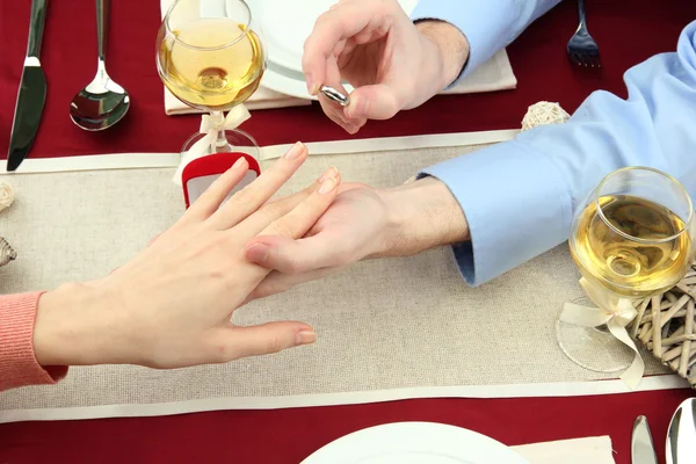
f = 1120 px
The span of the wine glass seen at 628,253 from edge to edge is 3 in.
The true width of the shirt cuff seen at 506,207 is 4 in.
